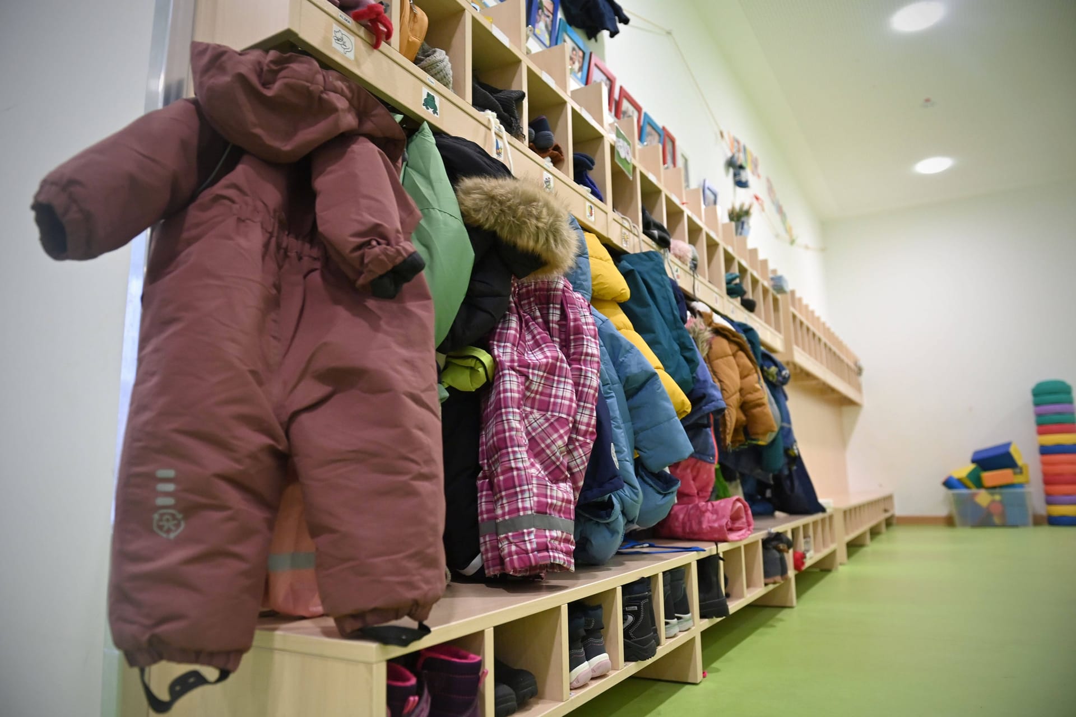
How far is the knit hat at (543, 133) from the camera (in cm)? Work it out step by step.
Endpoints: (534, 118), (547, 150)
Actual size ≈ 10.5 cm
Size in the image = sqrt((547 - 534)^2 + (150 - 118)^2) = 35 px
Focal length ≈ 700 px
Distance from the camera = focal length * actual size / size in the image = 700 * 10.5 / 35 = 210.0 cm
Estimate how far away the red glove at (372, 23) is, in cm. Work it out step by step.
Endpoints: (363, 5), (388, 39)
Actual size ≈ 8.4 cm
Size in the image = sqrt((388 - 363)^2 + (39 - 5)^2) = 42 px
Distance from the camera = focal length * actual size / size in the image = 700 * 8.4 / 42 = 140.0 cm
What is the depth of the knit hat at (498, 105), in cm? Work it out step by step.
Endpoints: (472, 78), (520, 138)
Actual size ≈ 21.4 cm
Size in the image = sqrt((520 - 472)^2 + (138 - 78)^2) = 77 px
Distance from the camera = focal length * actual size / size in the image = 700 * 21.4 / 77 = 194.5 cm
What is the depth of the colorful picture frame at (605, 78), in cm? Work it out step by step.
Endpoints: (590, 52), (611, 111)
Actual size ≈ 29.1 cm
Size in the image = sqrt((611 - 590)^2 + (111 - 52)^2) = 63 px
Distance from the camera = focal length * actual size / size in the image = 700 * 29.1 / 63 = 323.3 cm
